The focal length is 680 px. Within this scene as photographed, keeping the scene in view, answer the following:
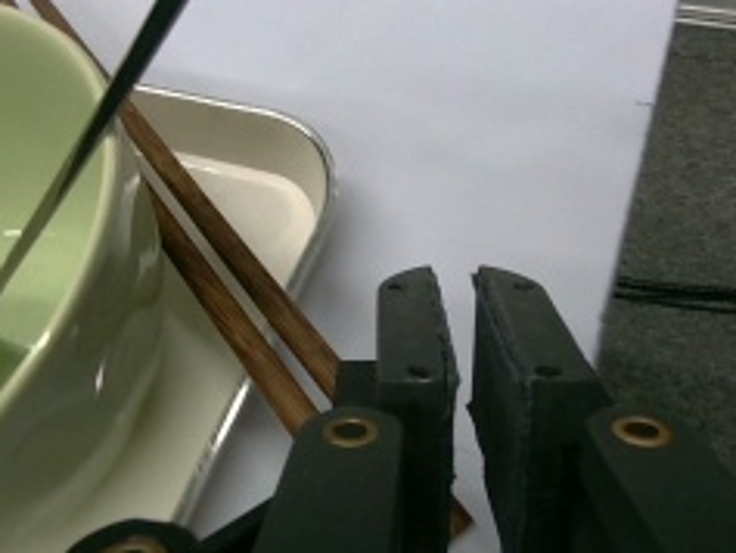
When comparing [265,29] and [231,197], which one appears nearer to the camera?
[231,197]

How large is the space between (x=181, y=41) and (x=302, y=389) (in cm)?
13.9

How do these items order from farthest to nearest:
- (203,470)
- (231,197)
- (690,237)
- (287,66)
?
1. (690,237)
2. (287,66)
3. (231,197)
4. (203,470)

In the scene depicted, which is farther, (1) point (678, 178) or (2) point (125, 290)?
(1) point (678, 178)

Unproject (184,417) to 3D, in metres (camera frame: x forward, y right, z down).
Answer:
(0.156, -0.042, 0.032)

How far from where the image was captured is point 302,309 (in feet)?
0.546

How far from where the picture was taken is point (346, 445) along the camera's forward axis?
0.068 m

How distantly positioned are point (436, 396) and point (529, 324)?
1.8 centimetres

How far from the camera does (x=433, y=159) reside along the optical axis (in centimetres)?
18.2

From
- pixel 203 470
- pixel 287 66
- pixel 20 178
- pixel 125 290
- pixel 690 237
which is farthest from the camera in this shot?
pixel 690 237

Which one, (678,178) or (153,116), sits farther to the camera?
(678,178)

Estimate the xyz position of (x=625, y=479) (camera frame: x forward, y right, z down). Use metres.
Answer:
(0.061, 0.024, 0.019)

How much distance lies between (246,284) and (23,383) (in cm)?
6.8

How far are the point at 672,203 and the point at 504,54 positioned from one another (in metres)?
0.758

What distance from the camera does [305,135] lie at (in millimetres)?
168

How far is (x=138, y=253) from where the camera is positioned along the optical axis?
0.375 ft

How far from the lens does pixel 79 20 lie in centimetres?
24.0

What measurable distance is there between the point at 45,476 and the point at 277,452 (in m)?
0.052

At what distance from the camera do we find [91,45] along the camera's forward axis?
0.761 ft

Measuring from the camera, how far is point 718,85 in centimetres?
94.2

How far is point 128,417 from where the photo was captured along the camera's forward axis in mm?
131

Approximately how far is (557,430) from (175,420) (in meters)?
0.105

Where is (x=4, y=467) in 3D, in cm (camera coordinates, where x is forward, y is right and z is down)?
(9.6, -5.1, 2.7)
